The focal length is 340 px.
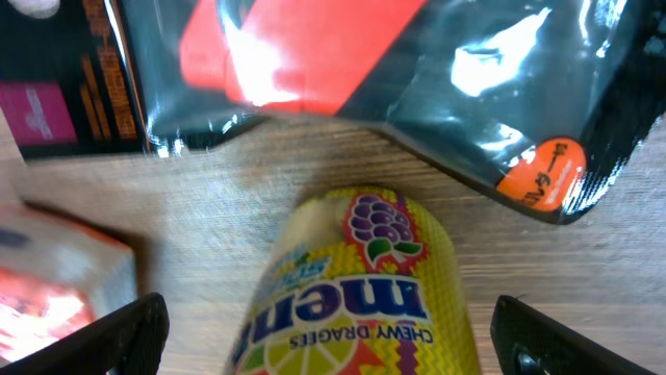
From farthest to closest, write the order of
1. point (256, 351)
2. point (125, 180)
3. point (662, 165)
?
point (125, 180) → point (662, 165) → point (256, 351)

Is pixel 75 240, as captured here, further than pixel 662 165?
Yes

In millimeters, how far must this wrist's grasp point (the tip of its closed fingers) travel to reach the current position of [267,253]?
39

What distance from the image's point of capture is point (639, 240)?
0.10m

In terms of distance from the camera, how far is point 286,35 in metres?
0.06

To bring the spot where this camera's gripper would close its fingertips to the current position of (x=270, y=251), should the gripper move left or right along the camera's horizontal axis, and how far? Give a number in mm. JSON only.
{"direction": "left", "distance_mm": 22}

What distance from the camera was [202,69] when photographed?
75 millimetres

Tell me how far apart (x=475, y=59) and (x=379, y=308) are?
1.94 inches

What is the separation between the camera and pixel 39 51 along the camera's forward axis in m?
0.08

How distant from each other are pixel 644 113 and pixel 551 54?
0.02 meters

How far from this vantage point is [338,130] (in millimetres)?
94

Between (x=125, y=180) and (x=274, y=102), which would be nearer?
(x=274, y=102)

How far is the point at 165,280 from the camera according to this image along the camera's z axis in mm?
144

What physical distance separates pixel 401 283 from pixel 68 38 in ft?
0.30

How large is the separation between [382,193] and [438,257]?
0.02 m

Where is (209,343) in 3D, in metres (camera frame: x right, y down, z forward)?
(-0.060, 0.078, 0.167)

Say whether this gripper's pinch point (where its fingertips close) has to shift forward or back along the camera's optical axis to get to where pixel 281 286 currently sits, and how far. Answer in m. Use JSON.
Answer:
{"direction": "back", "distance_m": 0.022}

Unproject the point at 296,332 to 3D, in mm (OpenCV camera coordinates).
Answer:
(-6, 26, 60)

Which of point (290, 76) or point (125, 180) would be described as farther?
point (125, 180)

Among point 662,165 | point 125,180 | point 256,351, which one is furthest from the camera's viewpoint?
point 125,180

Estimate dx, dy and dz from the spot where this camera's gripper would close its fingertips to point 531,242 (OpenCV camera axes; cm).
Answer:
(6.3, -1.8, 1.0)

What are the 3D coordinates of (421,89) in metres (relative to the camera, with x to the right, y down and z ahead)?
(0.018, -0.019, 0.066)

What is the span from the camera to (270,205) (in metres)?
0.11

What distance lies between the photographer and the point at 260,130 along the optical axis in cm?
9.7

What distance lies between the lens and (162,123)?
8.7 cm
